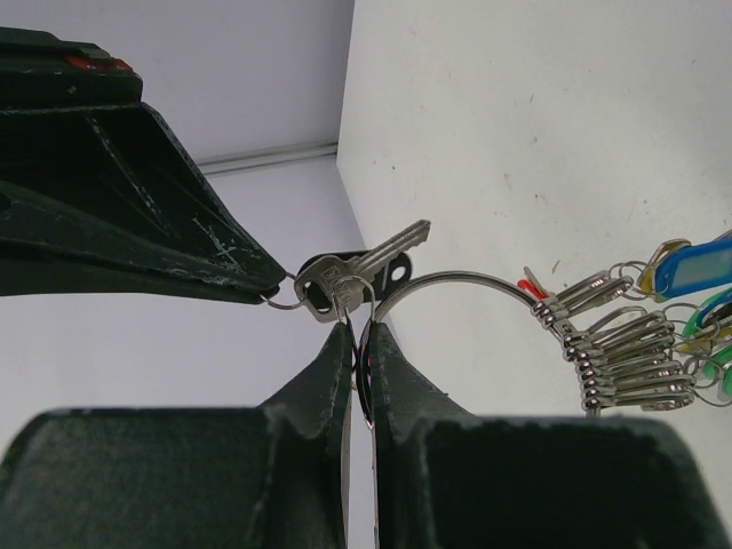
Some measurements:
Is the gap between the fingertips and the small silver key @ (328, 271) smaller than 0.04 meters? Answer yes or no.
yes
